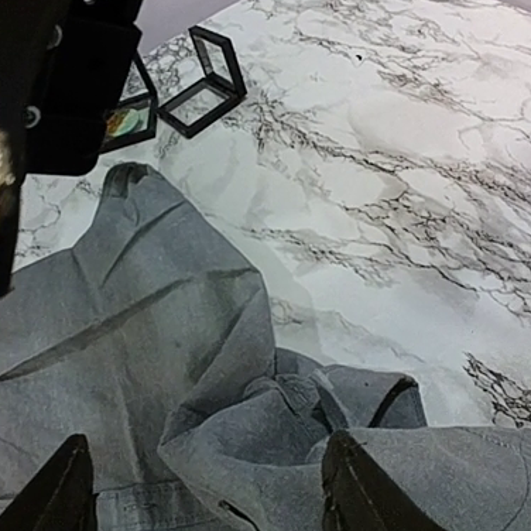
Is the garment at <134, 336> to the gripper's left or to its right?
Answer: Left
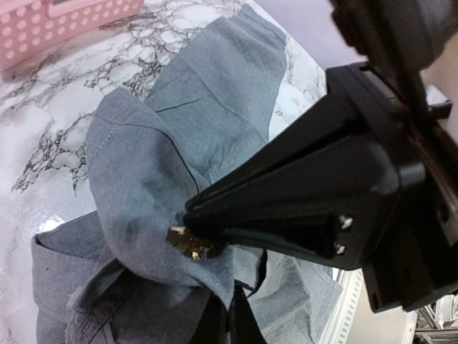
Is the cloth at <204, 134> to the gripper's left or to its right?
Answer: Left
